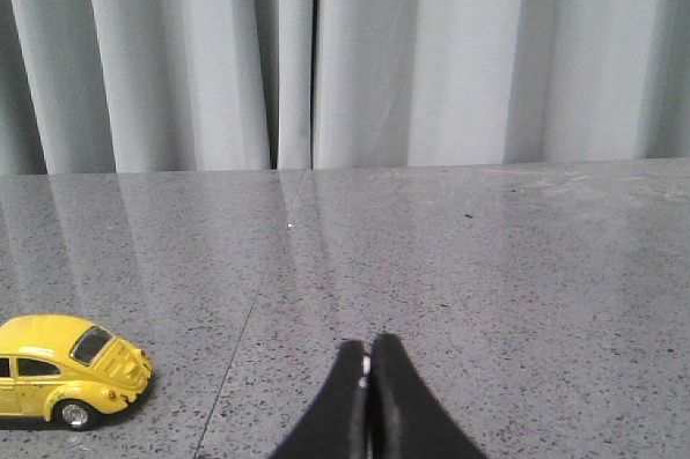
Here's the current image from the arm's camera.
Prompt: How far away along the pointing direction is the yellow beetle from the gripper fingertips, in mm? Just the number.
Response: 119

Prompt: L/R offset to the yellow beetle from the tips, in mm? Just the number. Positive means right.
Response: -138

